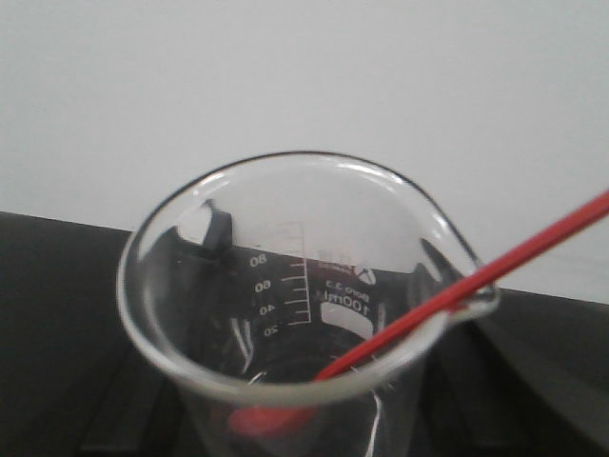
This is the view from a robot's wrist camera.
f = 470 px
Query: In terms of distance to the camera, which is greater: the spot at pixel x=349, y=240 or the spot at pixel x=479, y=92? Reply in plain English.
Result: I'd go with the spot at pixel x=479, y=92.
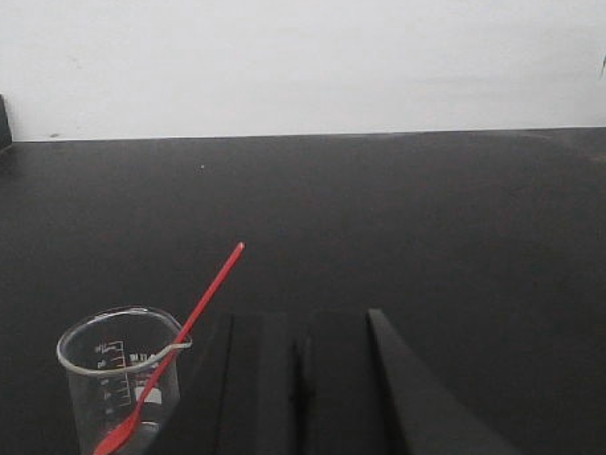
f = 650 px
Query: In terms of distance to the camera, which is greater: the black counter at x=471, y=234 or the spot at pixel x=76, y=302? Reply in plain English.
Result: I'd go with the black counter at x=471, y=234.
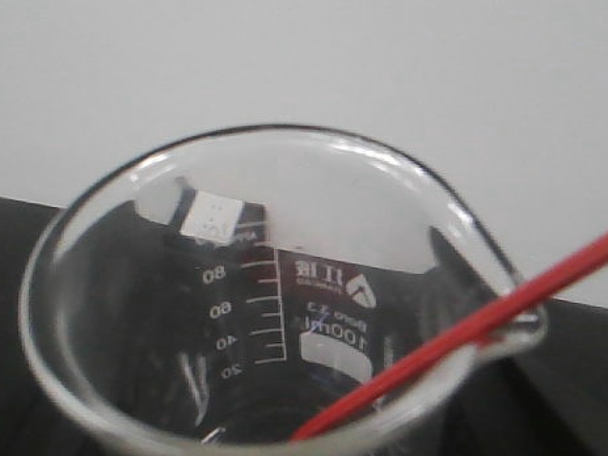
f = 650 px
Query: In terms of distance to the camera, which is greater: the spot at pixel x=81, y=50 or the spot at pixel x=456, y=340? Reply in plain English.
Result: I'd go with the spot at pixel x=81, y=50.
